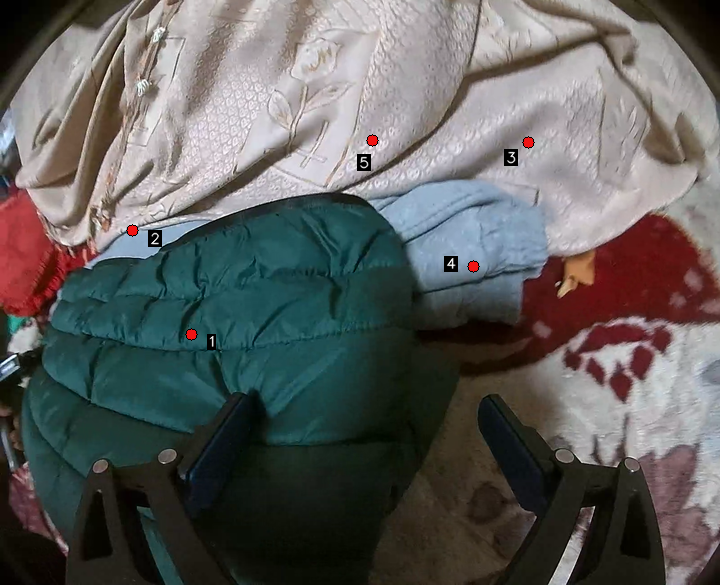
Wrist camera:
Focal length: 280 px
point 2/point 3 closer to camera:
point 3
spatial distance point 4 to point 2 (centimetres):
41.3
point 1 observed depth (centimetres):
13.0
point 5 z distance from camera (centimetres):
20.5
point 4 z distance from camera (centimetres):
17.0
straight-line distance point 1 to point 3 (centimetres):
28.5
